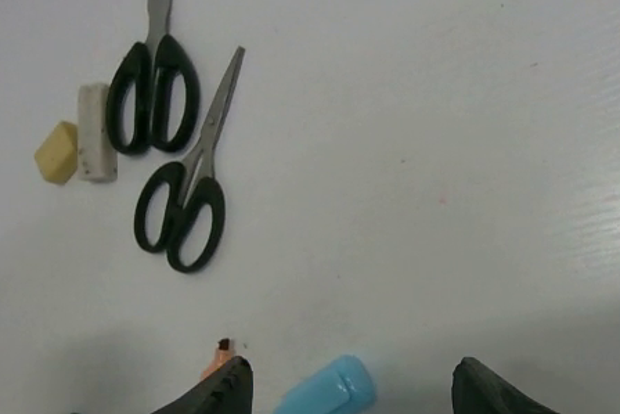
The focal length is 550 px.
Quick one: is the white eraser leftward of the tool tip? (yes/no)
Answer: Yes.
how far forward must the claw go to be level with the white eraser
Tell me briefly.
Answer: About 0.177 m.
